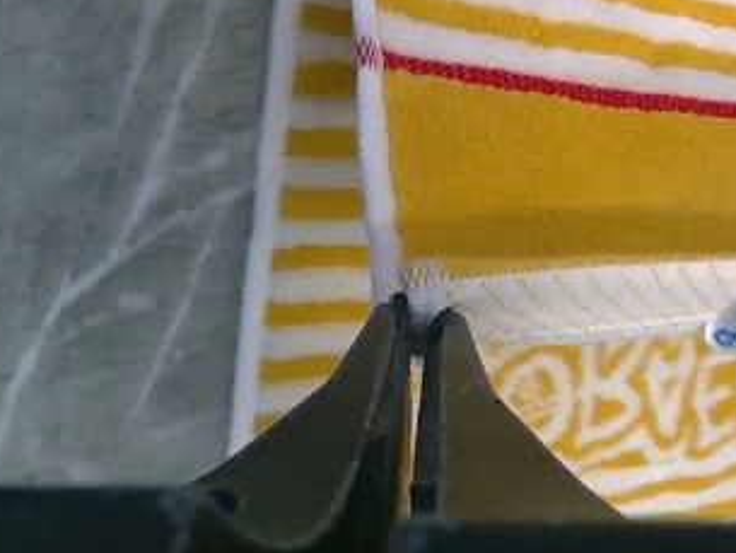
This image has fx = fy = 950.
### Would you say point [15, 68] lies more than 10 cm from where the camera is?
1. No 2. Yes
2

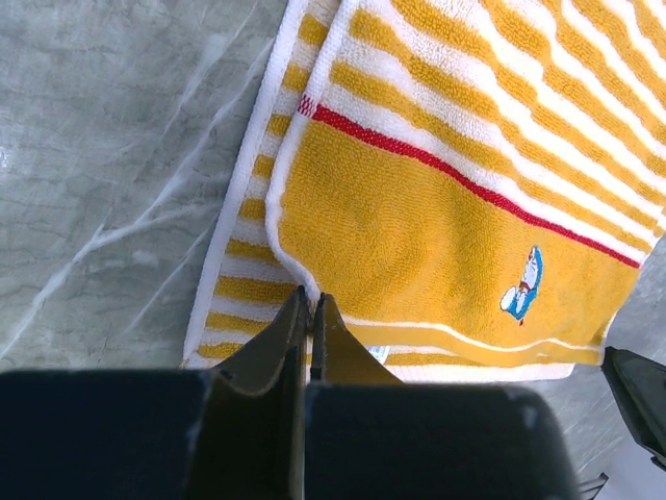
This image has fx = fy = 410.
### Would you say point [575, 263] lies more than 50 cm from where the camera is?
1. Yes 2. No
2

